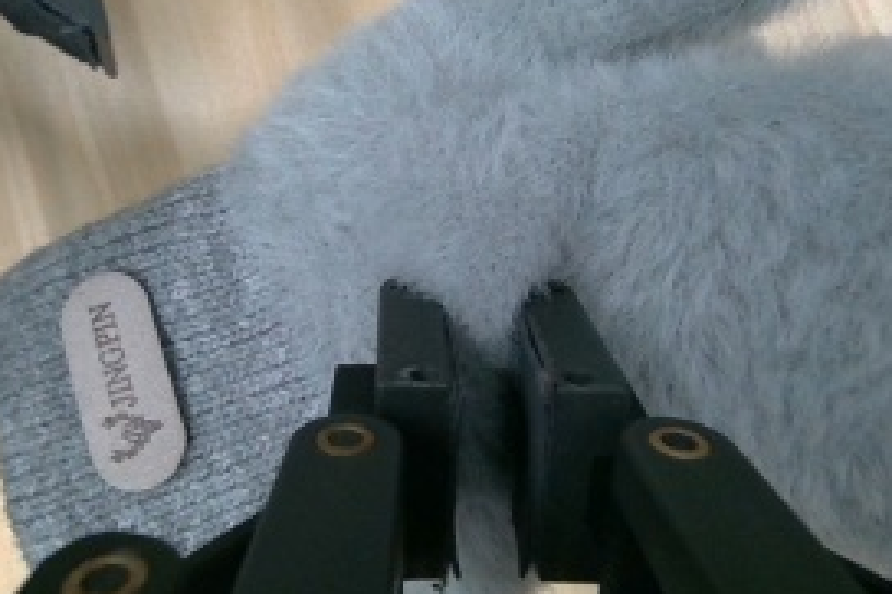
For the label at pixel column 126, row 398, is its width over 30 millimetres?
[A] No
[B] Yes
[A]
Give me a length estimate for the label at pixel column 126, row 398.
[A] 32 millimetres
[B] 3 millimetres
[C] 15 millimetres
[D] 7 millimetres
[A]
